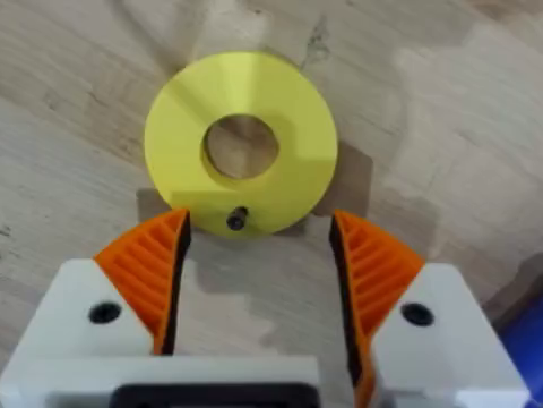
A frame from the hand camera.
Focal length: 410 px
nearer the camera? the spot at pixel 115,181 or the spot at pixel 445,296 The spot at pixel 445,296
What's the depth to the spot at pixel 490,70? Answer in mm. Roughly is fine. 195 mm
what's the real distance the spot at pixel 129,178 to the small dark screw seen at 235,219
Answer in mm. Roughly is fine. 63 mm
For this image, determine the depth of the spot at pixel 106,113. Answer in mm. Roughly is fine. 196 mm
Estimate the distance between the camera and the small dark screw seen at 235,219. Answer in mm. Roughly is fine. 195 mm
